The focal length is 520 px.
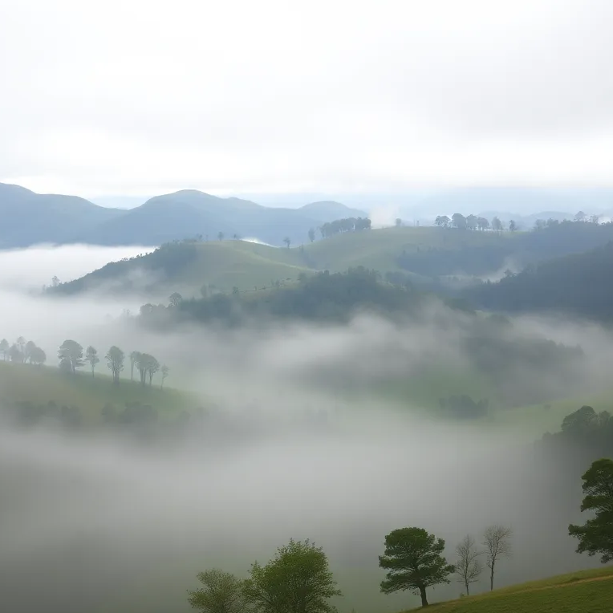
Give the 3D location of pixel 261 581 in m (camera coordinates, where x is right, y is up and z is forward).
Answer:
(-4.56, -28.20, 52.20)

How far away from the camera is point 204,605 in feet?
178

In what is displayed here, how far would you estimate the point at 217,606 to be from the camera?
54468mm

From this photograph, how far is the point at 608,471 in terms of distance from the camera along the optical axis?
59.3 meters

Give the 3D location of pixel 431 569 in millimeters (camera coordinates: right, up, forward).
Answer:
(13575, -28855, 56072)

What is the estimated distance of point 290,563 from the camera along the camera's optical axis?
2086 inches

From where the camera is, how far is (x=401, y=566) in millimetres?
56169

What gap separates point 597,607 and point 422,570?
859 inches

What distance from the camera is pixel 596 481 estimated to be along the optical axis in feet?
196

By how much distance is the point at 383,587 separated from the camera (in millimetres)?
56572

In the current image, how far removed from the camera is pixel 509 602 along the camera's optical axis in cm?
4257

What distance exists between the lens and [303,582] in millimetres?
52335

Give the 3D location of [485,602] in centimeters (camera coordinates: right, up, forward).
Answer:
(1539, -2568, 4437)

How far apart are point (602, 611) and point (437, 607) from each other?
15.7 metres

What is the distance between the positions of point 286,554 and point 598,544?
35592 mm
